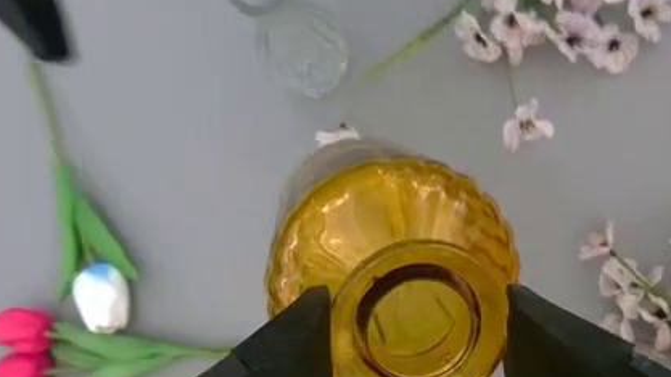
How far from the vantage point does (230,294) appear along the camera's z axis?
0.37 meters

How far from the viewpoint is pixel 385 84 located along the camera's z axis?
14.65 inches

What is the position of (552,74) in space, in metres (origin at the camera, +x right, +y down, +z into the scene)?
(0.145, -0.076, 0.345)

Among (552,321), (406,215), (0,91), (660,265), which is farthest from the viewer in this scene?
(0,91)

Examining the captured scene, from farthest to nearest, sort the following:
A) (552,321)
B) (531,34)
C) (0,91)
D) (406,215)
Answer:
(0,91) > (531,34) > (406,215) > (552,321)

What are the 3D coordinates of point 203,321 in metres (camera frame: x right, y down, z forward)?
(-0.093, 0.094, 0.369)

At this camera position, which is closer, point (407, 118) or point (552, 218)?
point (552, 218)

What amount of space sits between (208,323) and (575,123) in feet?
0.93

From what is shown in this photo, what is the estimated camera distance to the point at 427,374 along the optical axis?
10.1 centimetres

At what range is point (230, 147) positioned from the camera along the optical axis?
39.1 centimetres

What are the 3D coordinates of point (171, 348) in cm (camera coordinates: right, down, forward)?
(-11.4, 11.2, 36.2)

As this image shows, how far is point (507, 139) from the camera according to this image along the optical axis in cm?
31.0

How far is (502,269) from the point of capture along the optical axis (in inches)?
4.38

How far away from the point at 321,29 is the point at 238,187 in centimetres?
12.6

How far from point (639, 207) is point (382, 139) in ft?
0.56

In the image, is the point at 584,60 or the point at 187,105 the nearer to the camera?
the point at 584,60

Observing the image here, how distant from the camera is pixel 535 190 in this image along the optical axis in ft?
1.09

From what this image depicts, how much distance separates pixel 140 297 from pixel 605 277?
1.047 ft

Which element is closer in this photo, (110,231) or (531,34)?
(531,34)

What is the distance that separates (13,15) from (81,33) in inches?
13.12

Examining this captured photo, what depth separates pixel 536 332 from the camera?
86 mm

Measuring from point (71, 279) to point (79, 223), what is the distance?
42 millimetres

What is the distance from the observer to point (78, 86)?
1.425 feet
